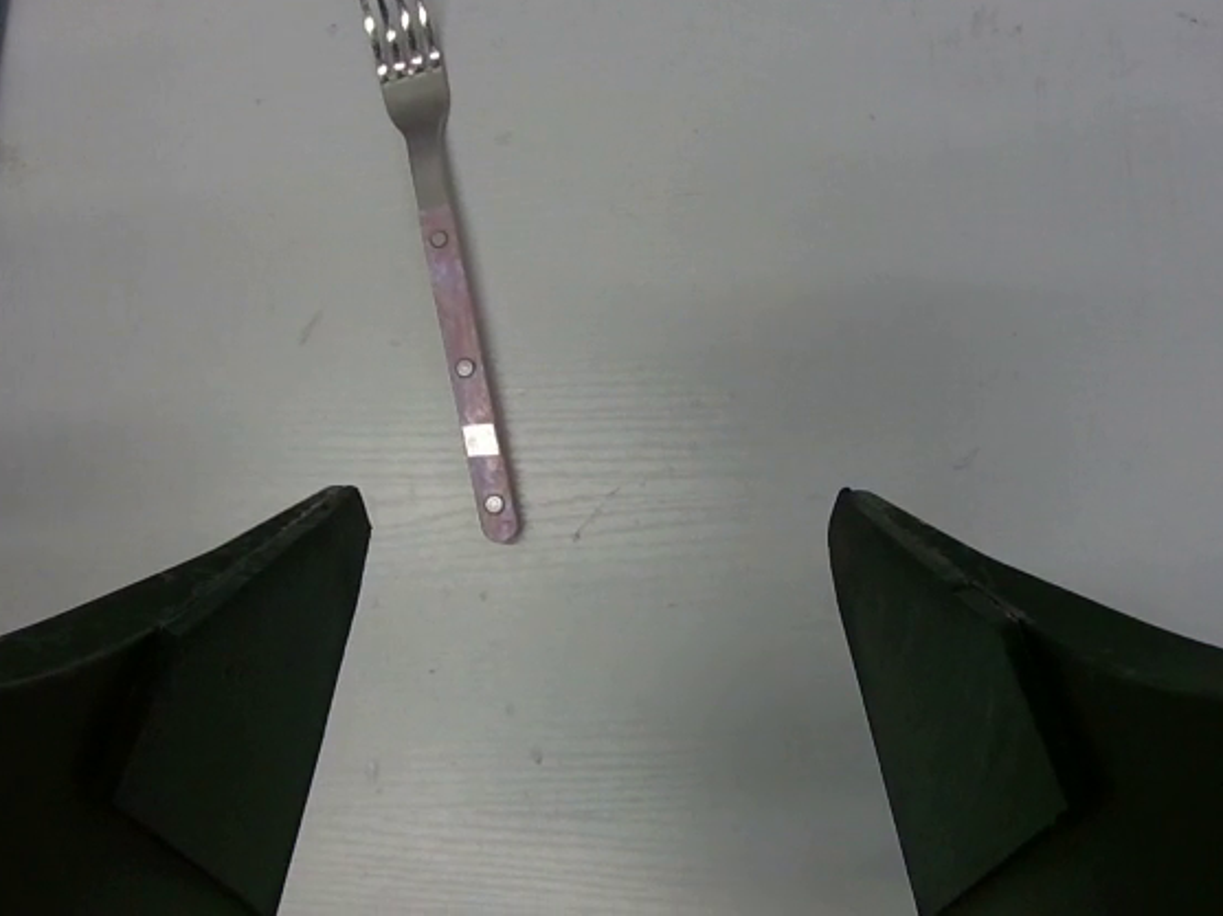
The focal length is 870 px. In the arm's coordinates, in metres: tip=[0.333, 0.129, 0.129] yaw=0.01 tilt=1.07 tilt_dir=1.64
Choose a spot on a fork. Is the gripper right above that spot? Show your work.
Fork: at (411, 71)
Spot straight below the gripper: (648, 537)
Gap right in the image: about -0.082 m
Gap up in the image: about 0.167 m
Image right, in the arm's axes = (cos(yaw), sin(yaw)) = (cos(0.01), sin(0.01)) = (1.000, 0.010)
Image up, in the arm's axes = (-sin(yaw), cos(yaw)) = (-0.010, 1.000)
Move = gap right * image right + gap up * image up = -0.082 * (1.000, 0.010) + 0.167 * (-0.010, 1.000) = (-0.084, 0.166) m
Target = tip + move = (0.333, 0.129) + (-0.084, 0.166) = (0.249, 0.295) m
Distance to move = sqrt((-0.084)^2 + 0.166^2) = 0.186 m
Lined up (within 0.02 m)? 0.186 >= 0.02, so no
